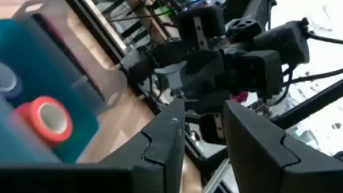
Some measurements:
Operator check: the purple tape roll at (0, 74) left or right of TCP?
left

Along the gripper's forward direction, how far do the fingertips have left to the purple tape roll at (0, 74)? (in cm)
21

